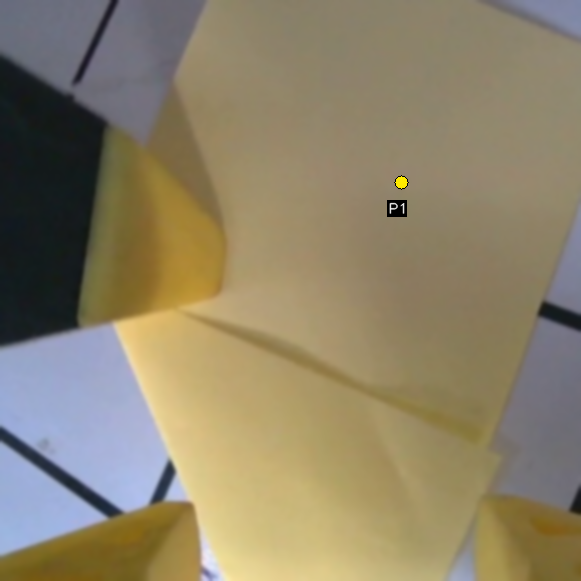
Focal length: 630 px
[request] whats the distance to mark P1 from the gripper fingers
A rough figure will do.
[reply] 10 centimeters
